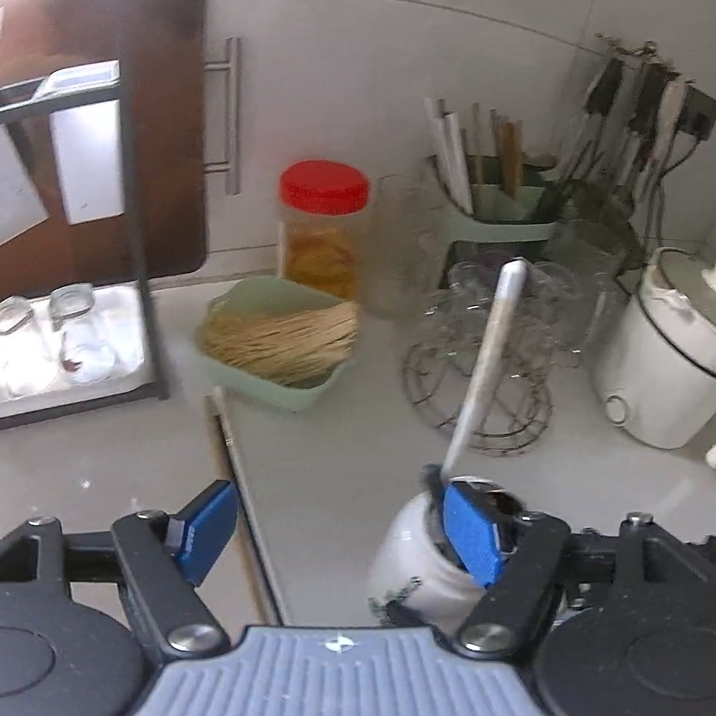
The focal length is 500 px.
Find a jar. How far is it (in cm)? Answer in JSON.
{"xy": [322, 194], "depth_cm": 45.4}
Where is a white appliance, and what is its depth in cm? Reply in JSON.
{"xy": [685, 344], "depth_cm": 41.4}
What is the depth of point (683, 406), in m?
0.45
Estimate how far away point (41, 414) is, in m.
0.41
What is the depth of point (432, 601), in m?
0.27
